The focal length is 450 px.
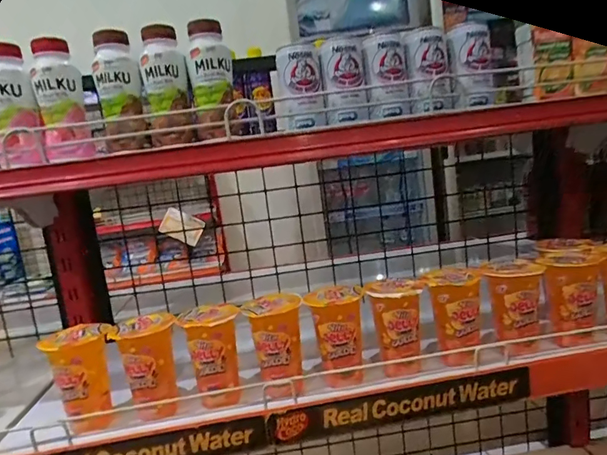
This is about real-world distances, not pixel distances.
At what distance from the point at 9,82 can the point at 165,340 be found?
35.7 centimetres

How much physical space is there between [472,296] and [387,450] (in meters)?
0.525

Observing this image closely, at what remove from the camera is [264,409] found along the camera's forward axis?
0.480 meters

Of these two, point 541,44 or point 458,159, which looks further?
point 458,159

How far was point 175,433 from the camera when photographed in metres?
0.472

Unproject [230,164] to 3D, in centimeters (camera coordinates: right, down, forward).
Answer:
(-7.9, -6.9, 49.2)

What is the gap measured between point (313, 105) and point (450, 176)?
1.548ft

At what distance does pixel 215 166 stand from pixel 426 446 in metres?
0.732

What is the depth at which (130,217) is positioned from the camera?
31.52 inches

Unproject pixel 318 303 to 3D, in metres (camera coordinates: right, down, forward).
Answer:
(0.017, 0.085, 0.503)

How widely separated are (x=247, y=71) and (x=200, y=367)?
0.617m

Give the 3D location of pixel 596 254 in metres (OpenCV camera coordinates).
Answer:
(0.363, 0.033, 0.558)

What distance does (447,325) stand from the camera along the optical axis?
0.528 meters

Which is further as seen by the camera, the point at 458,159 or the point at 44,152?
the point at 458,159

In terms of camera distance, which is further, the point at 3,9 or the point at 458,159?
the point at 3,9

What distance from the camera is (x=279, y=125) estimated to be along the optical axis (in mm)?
549

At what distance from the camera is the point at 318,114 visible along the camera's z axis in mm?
546

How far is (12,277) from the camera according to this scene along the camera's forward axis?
2.615 ft

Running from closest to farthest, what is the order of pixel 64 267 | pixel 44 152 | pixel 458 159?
1. pixel 44 152
2. pixel 64 267
3. pixel 458 159

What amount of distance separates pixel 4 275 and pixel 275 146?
603 mm

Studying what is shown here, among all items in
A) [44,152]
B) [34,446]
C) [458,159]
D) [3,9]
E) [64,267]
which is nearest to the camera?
[34,446]

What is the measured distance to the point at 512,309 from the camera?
528 millimetres

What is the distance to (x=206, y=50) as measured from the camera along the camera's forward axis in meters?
0.532
